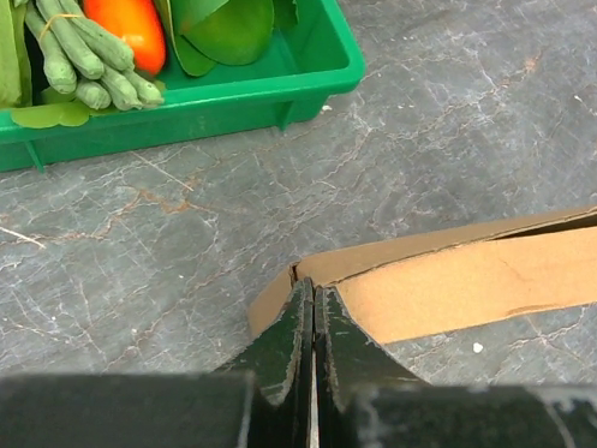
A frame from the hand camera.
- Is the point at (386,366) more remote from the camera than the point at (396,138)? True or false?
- false
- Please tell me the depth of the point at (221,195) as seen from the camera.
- 30.7 cm
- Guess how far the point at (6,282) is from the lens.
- 25.6 cm
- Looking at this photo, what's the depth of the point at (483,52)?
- 43.4 cm
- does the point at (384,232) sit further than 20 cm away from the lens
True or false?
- true
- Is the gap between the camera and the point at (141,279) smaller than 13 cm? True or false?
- false
